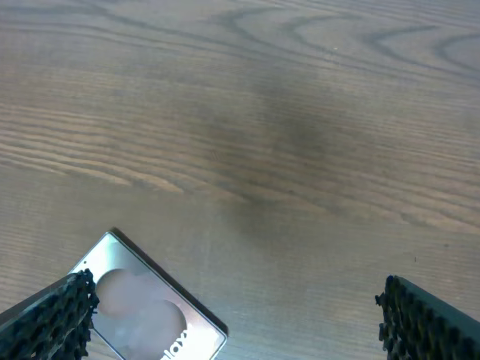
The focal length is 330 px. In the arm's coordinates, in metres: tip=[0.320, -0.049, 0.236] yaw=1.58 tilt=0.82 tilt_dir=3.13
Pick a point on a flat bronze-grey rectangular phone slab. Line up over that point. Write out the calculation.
Flat bronze-grey rectangular phone slab: at (148, 310)
Going straight down, the gripper lands at: (239, 302)
Offset right in the image ≈ -0.088 m
Offset up in the image ≈ -0.008 m
Image right, in the arm's axes = (cos(yaw), sin(yaw)) = (cos(1.58), sin(1.58)) = (-0.009, 1.000)
Image up, in the arm's axes = (-sin(yaw), cos(yaw)) = (-1.000, -0.009)
Move = offset right × image right + offset up × image up = -0.088 × (-0.009, 1.000) + (-0.008) × (-1.000, -0.009) = (0.009, -0.088) m
Goal = tip + move = (0.320, -0.049) + (0.009, -0.088) = (0.329, -0.137) m
Distance to move = √(0.009² + (-0.088)²) = 0.088 m
Lined up already (within 0.02 m)? 0.088 ≥ 0.02, so no
